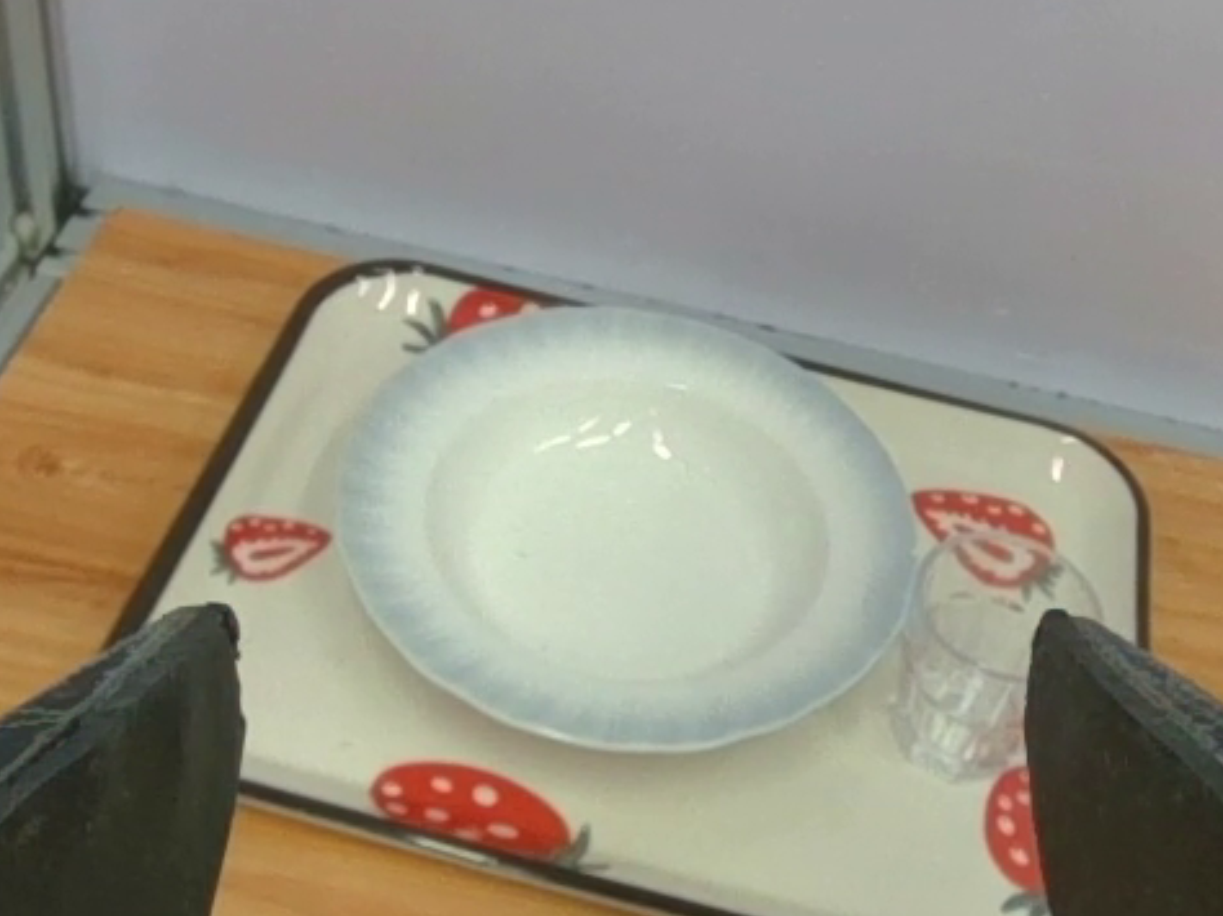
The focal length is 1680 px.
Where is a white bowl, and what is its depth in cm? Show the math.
Location: (623, 496)
Opposite edges: (340, 489), (907, 570)
Apparent span = sqrt((907 - 340)^2 + (570 - 489)^2) = 573 px
True span: about 20.5 cm
Depth = focal length * true span / apparent span = 1680 * 20.5 / 573 = 60.1 cm
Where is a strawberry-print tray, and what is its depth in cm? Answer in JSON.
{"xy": [783, 839], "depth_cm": 56.0}
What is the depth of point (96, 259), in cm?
71.9
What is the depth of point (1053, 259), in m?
0.706
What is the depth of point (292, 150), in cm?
74.3
